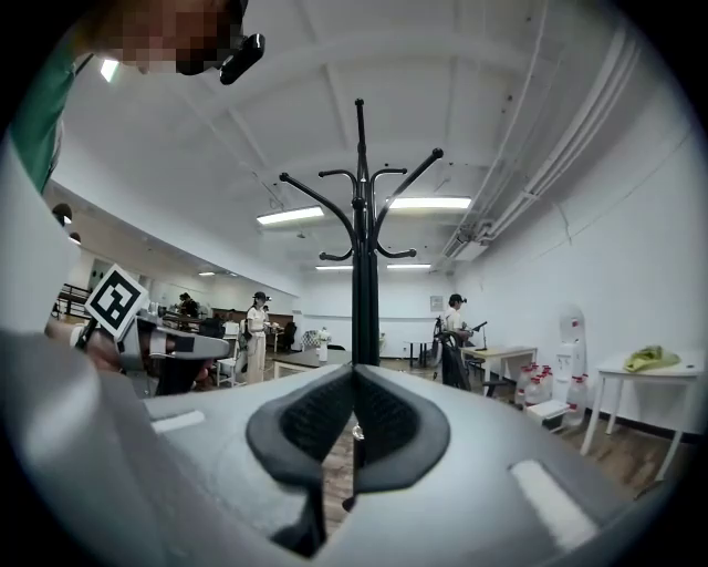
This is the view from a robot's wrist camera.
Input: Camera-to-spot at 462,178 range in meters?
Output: 2.48 m
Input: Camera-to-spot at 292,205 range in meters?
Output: 3.59 m
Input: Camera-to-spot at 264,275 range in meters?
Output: 4.65 m
